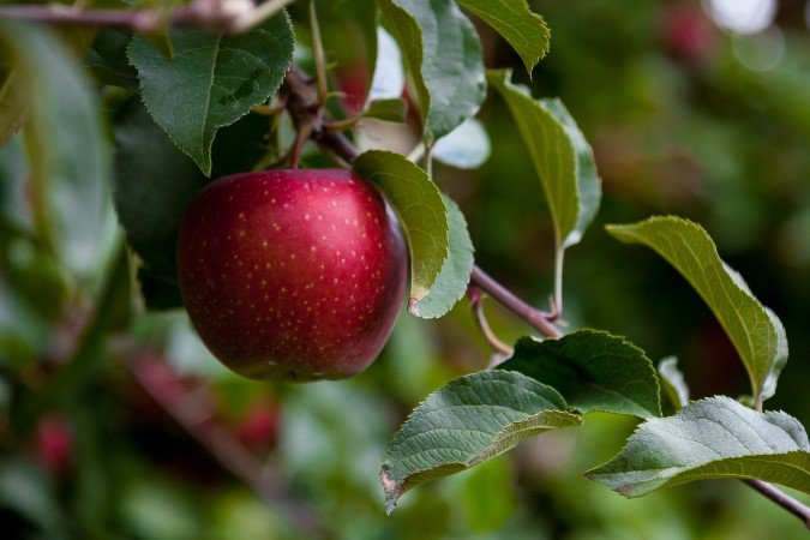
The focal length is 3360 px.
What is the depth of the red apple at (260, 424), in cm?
161.0
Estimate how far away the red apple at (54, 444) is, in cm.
143.6
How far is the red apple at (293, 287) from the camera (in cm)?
99.7
